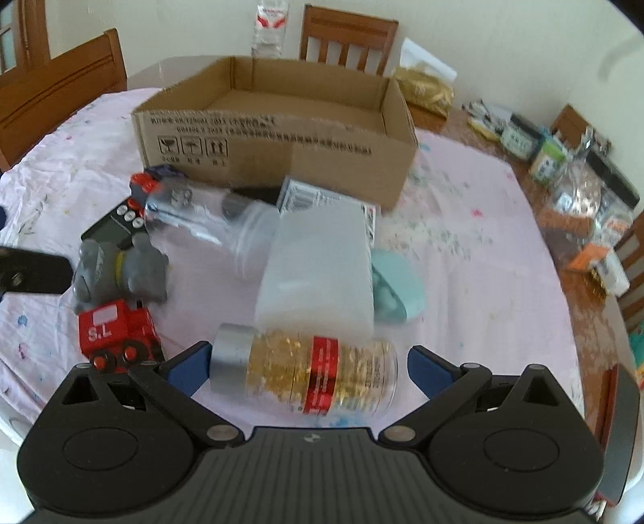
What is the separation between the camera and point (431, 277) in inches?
9.19

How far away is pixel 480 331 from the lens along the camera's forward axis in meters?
0.208

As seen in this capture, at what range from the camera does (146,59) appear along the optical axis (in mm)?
1075

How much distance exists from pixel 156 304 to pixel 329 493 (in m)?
0.184

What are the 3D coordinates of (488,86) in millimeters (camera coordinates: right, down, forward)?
(815, -878, 996)

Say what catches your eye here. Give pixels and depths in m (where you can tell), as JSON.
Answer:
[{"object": "frosted container", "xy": [322, 266], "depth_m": 0.165}, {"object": "grey elephant toy", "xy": [121, 270], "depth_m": 0.160}, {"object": "red toy train", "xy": [117, 331], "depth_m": 0.143}, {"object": "clear bottle", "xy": [217, 226]}, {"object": "open cardboard box", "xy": [274, 133], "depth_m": 0.214}, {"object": "teal lid", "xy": [399, 286], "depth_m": 0.197}]

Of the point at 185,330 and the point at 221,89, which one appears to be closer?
the point at 185,330

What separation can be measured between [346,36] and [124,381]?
4.368ft

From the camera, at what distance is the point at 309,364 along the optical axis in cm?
13.5

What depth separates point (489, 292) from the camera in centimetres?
23.4

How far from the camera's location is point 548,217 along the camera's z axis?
300 mm

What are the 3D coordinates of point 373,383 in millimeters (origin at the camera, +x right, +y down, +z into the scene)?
(30, 51, 136)

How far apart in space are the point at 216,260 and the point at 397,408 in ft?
0.529

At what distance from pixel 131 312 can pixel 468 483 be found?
183 millimetres

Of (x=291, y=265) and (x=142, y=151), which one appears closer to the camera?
(x=291, y=265)

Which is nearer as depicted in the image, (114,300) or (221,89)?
(114,300)

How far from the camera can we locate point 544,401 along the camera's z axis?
0.206ft

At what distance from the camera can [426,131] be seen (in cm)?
42.0
